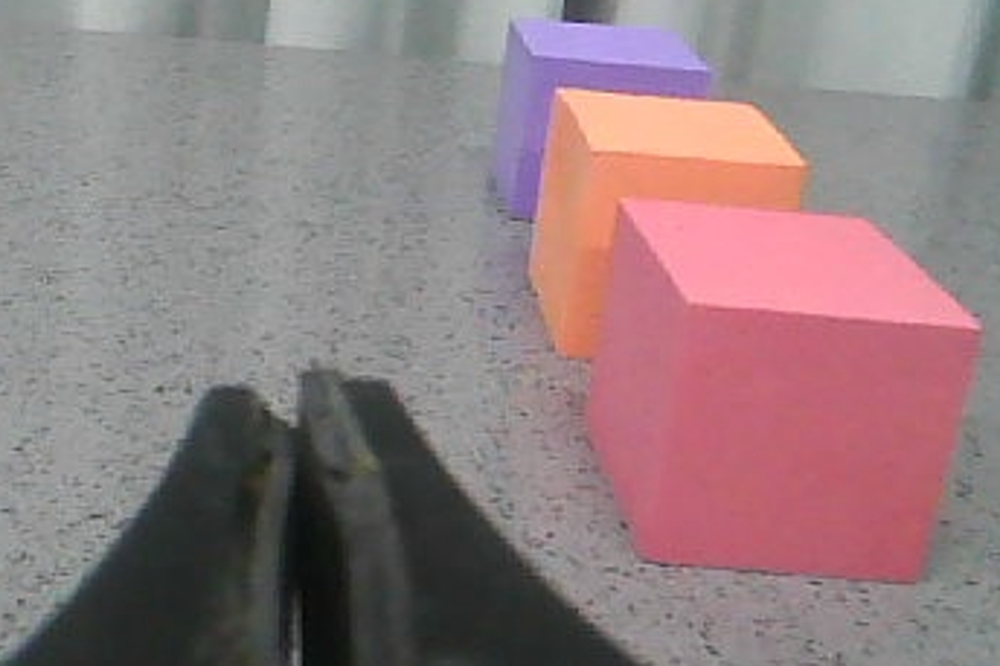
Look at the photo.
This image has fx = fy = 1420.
Horizontal move in the image needed to bring the pinkish-red block at 783,370 to the orange block at 620,146: left.
In this shot, the vertical image direction of the purple block at 556,56 with respect to the pinkish-red block at 783,370 is up.
the on-screen vertical direction for getting the orange block at 620,146 to the pinkish-red block at 783,370 is down
The depth of the purple block at 556,56 relative to the pinkish-red block at 783,370, from the camera's perspective: farther.
